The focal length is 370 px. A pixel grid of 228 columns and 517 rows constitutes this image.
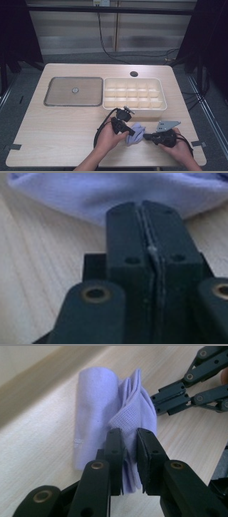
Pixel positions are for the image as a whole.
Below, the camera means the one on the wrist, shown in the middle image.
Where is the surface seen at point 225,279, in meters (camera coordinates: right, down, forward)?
(0.021, 0.004, 0.072)

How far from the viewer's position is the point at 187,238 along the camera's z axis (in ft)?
0.257

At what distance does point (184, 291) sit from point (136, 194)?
30 millimetres

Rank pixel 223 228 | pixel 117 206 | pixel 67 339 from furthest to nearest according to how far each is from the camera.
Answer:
pixel 223 228, pixel 117 206, pixel 67 339

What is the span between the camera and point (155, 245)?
7.7cm

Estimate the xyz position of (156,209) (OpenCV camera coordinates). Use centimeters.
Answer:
(1.0, -1.1, 8.7)

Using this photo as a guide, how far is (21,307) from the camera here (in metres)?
0.111

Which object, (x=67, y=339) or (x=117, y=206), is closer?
(x=67, y=339)

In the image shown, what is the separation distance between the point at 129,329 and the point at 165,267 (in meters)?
0.014

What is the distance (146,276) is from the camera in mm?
73

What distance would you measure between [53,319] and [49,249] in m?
0.022

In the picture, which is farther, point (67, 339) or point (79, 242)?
point (79, 242)

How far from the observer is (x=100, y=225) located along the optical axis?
0.119 meters

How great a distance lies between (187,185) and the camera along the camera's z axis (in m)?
0.097

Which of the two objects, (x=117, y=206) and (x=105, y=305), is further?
(x=117, y=206)

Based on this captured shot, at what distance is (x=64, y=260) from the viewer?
11.6 cm

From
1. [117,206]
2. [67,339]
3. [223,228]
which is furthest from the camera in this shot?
[223,228]

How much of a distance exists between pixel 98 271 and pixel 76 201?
2.9 centimetres

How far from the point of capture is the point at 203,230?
11.8 centimetres

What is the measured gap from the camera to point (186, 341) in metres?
0.076

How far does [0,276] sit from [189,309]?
0.064 meters

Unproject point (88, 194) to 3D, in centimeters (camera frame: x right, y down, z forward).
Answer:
(-0.7, -1.7, 9.7)
